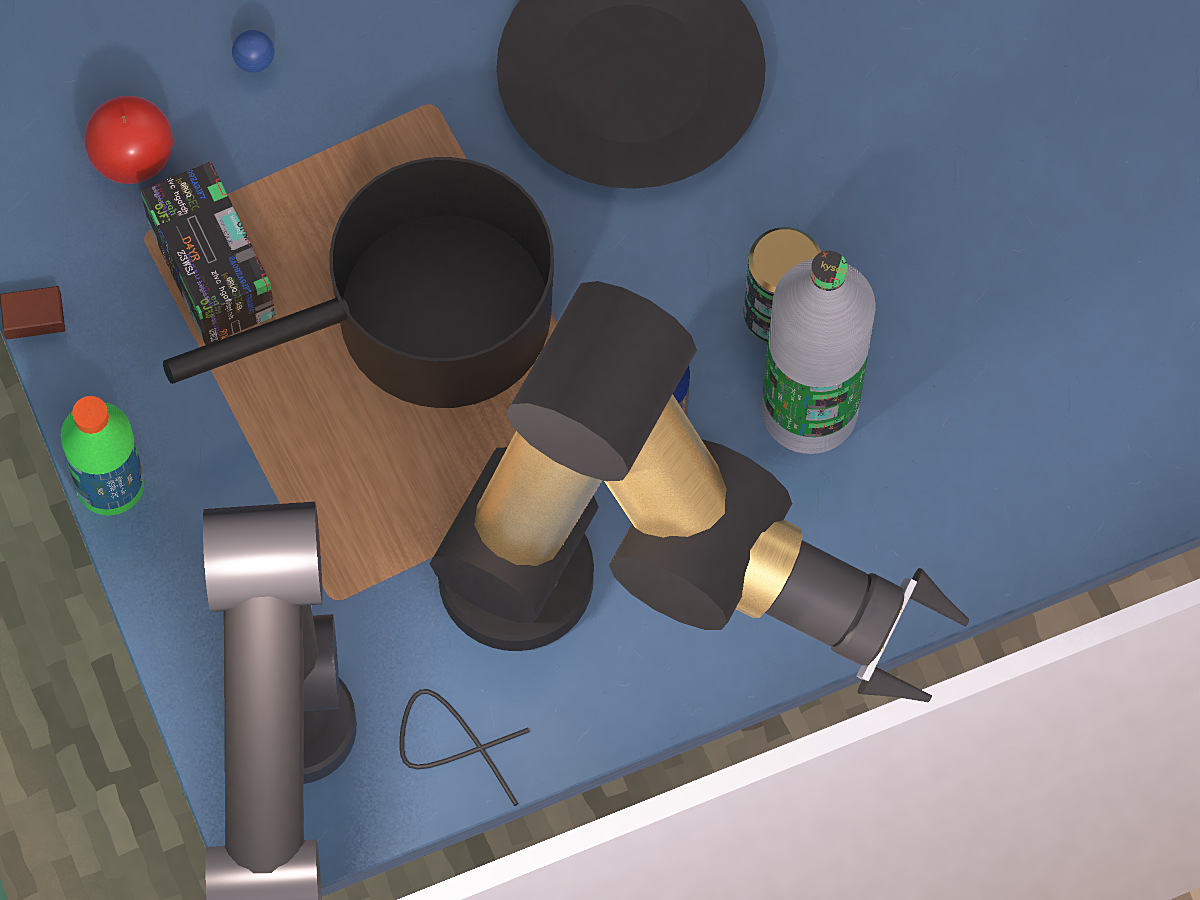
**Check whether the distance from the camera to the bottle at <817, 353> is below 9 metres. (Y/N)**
Y.

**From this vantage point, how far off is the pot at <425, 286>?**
Roughly 3.8 metres.

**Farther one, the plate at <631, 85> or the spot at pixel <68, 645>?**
The spot at pixel <68, 645>.

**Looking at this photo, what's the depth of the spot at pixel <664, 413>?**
Roughly 3.2 metres.

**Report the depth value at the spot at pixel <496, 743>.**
Roughly 3.6 metres.

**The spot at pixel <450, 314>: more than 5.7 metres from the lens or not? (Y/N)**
N.

